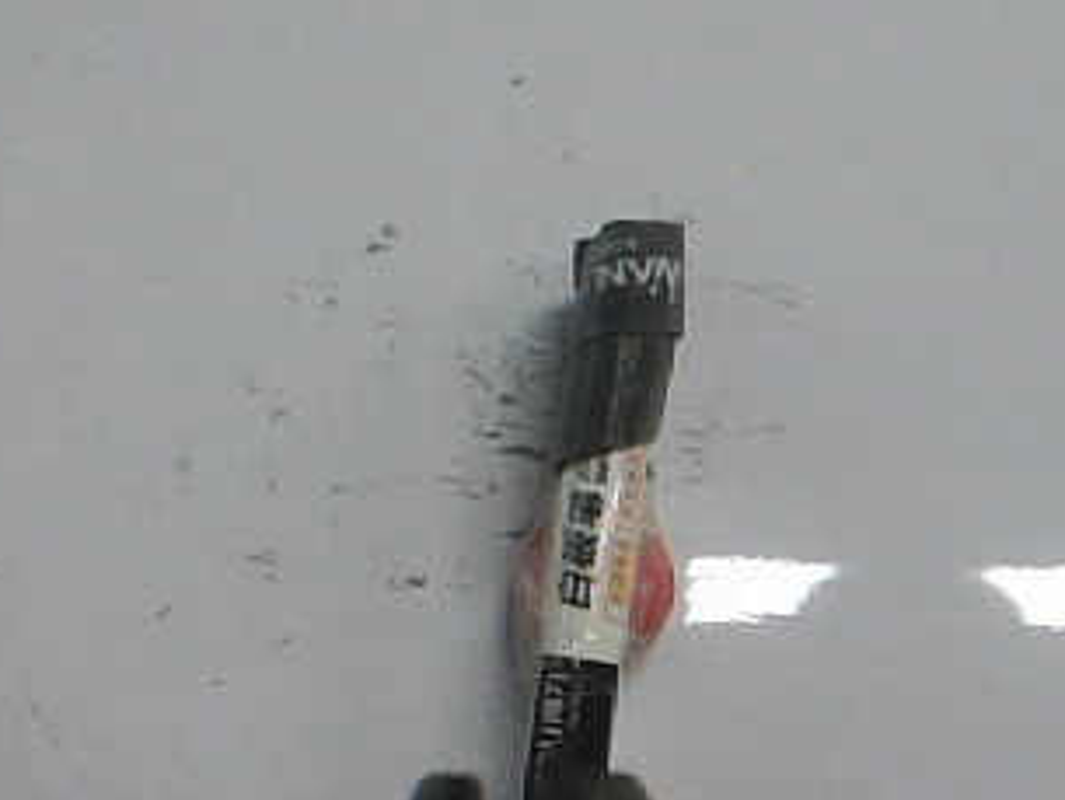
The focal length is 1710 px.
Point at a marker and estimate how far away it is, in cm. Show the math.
Location: (623, 337)
Opposite edges: (554, 511), (652, 521)
Apparent span = sqrt((652 - 554)^2 + (521 - 511)^2) = 99 px
Real span: about 1.8 cm
Depth = focal length * real span / apparent span = 1710 * 1.8 / 99 = 31.1 cm
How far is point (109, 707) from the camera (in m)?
0.330
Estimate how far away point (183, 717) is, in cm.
32.9
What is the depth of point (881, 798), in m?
0.328
